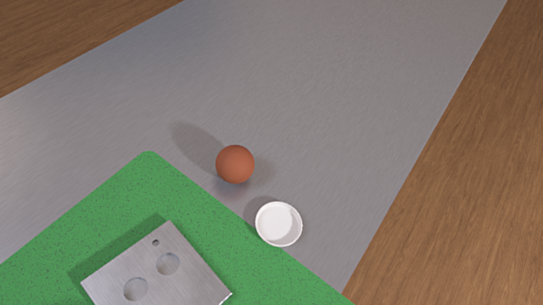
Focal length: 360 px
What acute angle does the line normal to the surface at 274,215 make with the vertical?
0°
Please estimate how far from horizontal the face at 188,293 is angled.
0°
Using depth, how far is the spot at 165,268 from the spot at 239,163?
16.4 cm
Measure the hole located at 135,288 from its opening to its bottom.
0.9 cm
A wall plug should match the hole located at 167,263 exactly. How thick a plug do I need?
2.8 cm
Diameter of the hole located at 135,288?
2.8 cm
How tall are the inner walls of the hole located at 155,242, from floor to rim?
0.7 cm
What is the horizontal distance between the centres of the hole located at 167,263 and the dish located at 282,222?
15.5 cm
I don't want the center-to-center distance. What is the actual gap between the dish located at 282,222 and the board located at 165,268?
7.7 cm
